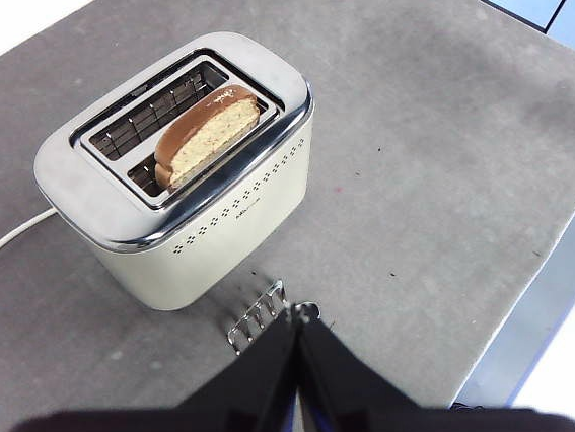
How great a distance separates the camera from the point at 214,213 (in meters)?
0.407

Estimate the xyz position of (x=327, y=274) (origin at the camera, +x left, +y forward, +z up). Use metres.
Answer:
(-0.048, 0.550, -0.070)

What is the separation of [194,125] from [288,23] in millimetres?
468

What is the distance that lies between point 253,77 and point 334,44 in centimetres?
34.1

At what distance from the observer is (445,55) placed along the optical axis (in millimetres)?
743

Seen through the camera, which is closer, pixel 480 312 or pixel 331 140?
pixel 480 312

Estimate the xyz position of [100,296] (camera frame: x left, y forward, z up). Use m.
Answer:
(0.213, 0.532, -0.093)

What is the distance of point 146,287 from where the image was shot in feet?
1.461

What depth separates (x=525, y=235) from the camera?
0.580 meters

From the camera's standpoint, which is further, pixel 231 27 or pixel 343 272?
pixel 231 27

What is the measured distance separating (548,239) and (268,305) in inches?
14.23

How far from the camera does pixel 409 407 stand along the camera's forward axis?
7.5 cm

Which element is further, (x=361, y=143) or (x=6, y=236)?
(x=361, y=143)

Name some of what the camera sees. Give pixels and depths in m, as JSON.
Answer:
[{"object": "rack", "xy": [262, 314], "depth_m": 0.524}]

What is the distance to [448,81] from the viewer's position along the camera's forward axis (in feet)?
2.341

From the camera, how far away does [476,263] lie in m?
0.560

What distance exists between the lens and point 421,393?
484 millimetres

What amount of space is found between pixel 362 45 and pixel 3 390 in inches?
26.61
